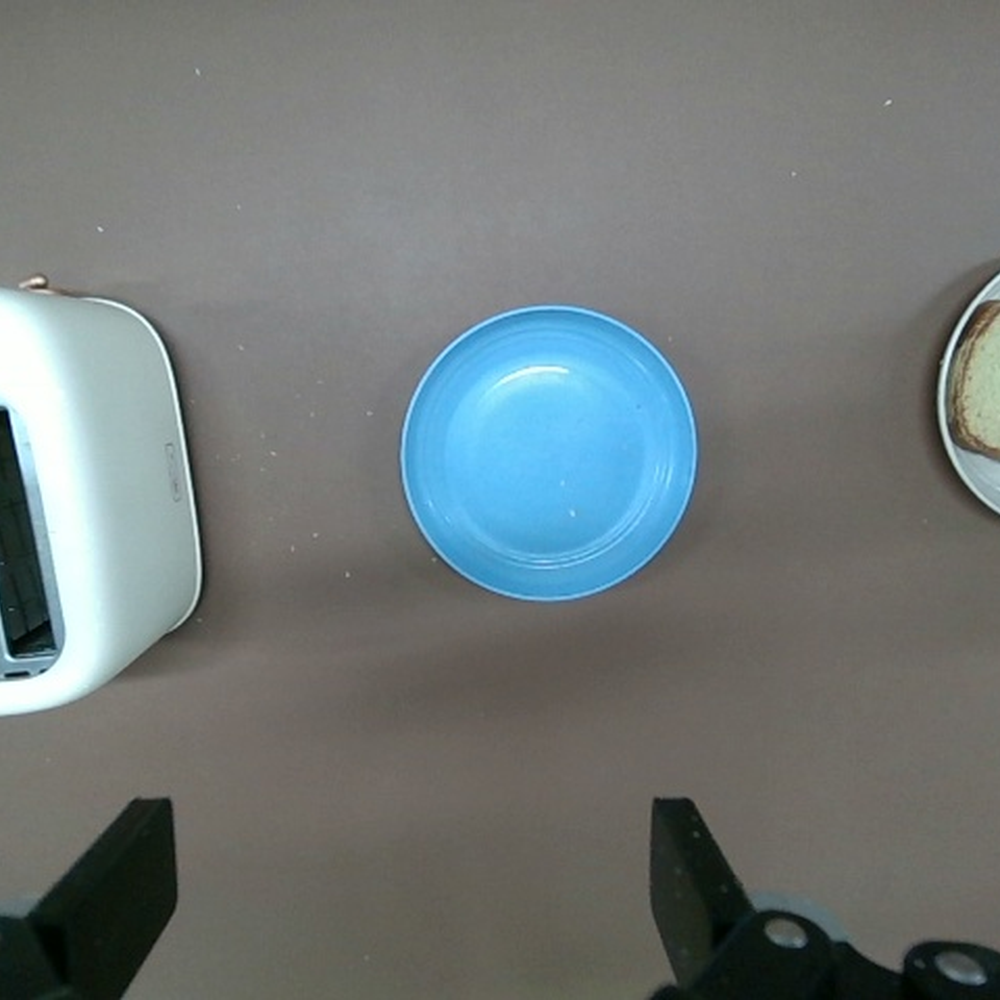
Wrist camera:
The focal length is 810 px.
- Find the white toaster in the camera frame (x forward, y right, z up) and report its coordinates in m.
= (0.394, -0.210, 0.056)
